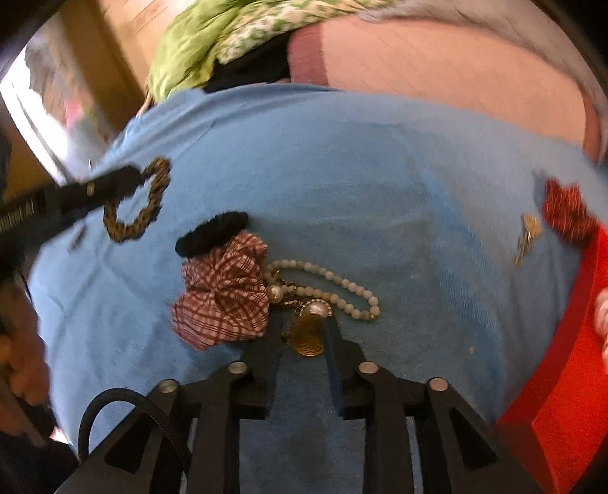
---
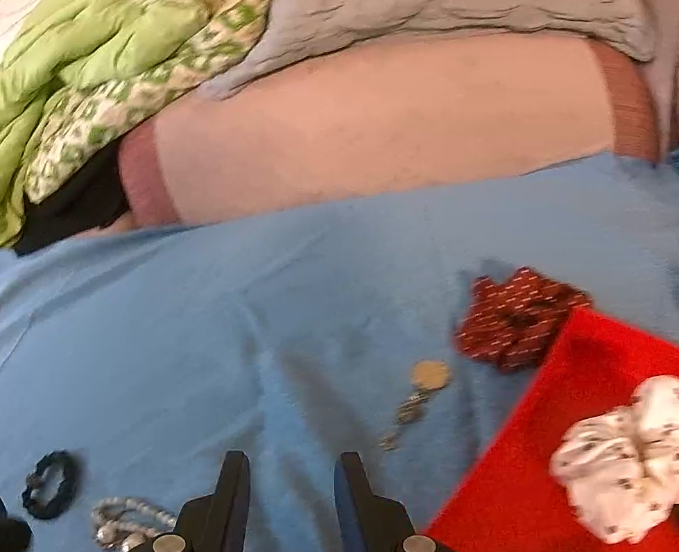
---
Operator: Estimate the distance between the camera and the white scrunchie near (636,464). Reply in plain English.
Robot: Along the camera's viewing axis, the white scrunchie near (636,464) is 143 mm out.
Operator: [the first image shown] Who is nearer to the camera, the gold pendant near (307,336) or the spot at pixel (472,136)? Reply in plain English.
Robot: The nearer to the camera, of the gold pendant near (307,336) and the spot at pixel (472,136), is the gold pendant near (307,336).
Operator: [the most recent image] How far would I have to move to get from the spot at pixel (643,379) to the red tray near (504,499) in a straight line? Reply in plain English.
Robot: The actual distance between the spot at pixel (643,379) and the red tray near (504,499) is close to 129 mm.
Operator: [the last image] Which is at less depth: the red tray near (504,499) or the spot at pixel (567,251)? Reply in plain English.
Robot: From the camera's viewpoint, the closer of the red tray near (504,499) and the spot at pixel (567,251) is the red tray near (504,499).
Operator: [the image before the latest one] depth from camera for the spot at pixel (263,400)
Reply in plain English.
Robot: Seen from the camera, the spot at pixel (263,400) lies at a depth of 65 mm.
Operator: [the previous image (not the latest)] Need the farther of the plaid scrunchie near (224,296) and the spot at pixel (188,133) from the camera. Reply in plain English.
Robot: Of the plaid scrunchie near (224,296) and the spot at pixel (188,133), the camera is farther from the spot at pixel (188,133).
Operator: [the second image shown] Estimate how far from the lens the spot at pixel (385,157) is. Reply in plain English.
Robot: The estimated depth of the spot at pixel (385,157) from the camera is 522 mm.
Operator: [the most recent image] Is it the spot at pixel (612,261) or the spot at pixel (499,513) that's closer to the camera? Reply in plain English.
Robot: Of the spot at pixel (612,261) and the spot at pixel (499,513), the camera is closer to the spot at pixel (499,513).
